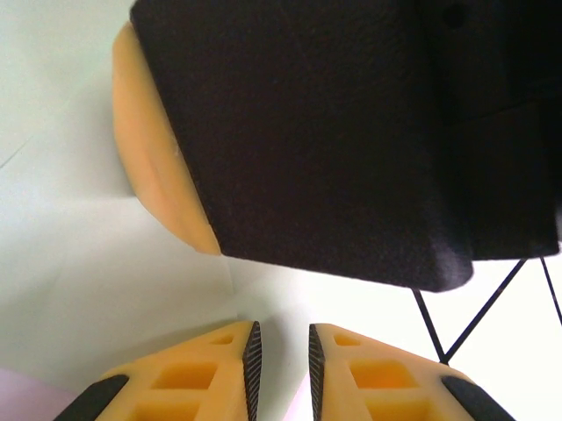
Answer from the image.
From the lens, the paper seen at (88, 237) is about 77 mm away.
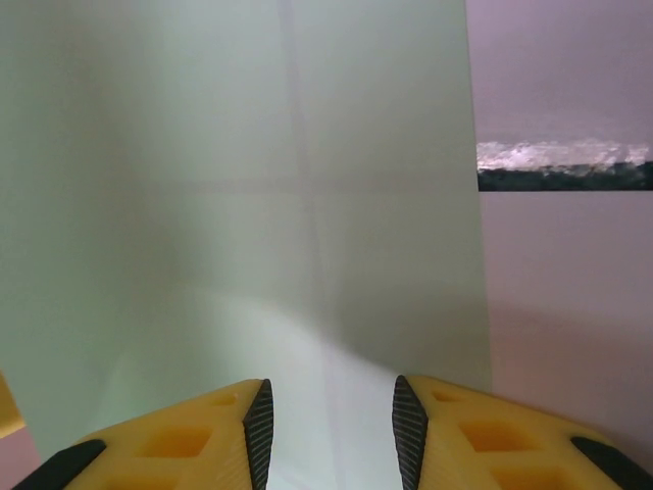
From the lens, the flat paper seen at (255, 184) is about 110 mm away.
